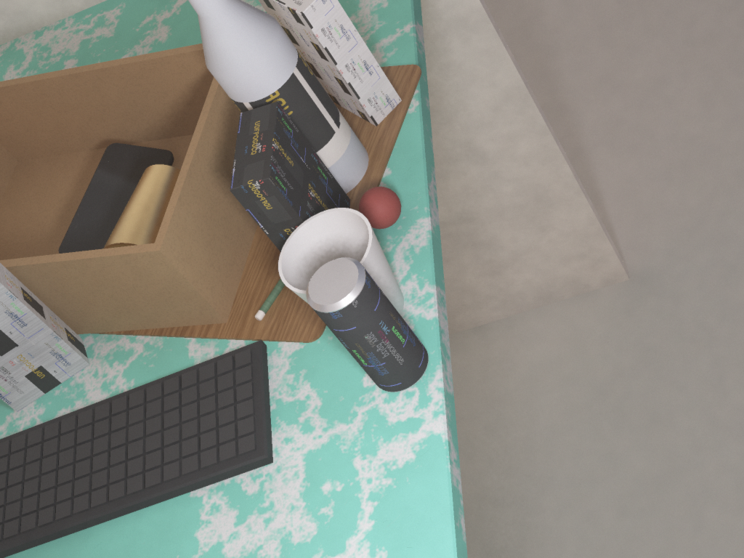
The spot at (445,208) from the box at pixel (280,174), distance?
Approximately 0.89 meters.

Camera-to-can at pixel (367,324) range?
The depth is 1.16 meters.

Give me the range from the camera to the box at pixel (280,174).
Approximately 1.25 meters.

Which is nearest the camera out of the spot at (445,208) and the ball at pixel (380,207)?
Going with the ball at pixel (380,207).

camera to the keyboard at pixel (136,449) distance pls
I'd say 1.30 meters.

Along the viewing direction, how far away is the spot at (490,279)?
About 2.26 meters.

